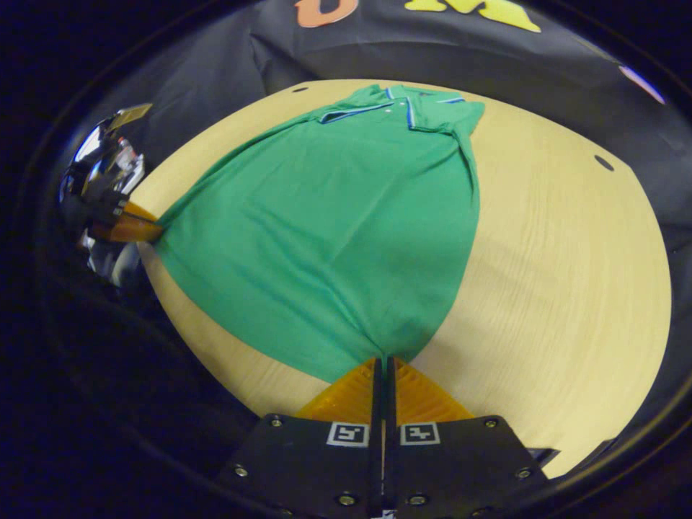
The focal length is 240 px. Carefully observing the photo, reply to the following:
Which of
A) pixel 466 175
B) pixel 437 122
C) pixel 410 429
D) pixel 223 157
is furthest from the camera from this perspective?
pixel 223 157

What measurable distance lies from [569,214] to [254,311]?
33.0cm

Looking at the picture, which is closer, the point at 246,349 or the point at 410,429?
the point at 410,429

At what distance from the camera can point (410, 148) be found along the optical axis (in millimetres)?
241

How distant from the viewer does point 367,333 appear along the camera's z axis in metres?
0.141

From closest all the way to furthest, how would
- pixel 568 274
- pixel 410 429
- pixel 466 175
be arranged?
1. pixel 410 429
2. pixel 568 274
3. pixel 466 175

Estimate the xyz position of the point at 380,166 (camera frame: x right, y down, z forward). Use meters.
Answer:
(0.034, -0.112, 0.227)

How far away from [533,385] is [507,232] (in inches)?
5.73

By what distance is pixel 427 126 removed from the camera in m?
0.259

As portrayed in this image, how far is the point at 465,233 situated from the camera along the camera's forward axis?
0.169 m

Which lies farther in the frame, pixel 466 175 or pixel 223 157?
pixel 223 157

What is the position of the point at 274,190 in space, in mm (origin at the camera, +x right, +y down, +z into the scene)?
(-80, -85, 237)

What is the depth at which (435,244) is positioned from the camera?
0.168 m

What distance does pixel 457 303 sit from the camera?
0.469 feet

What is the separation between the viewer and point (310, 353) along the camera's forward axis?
144mm

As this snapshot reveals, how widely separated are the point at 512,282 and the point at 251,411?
0.751 feet

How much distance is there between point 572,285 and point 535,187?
140 mm

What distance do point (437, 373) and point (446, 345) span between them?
0.022 meters

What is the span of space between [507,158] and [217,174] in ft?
1.336

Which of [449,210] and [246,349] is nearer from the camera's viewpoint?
[246,349]

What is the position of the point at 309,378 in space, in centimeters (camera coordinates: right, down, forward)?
(-2.8, 9.0, 13.7)

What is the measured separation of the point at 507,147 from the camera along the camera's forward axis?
232 millimetres

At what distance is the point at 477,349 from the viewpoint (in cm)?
12.3
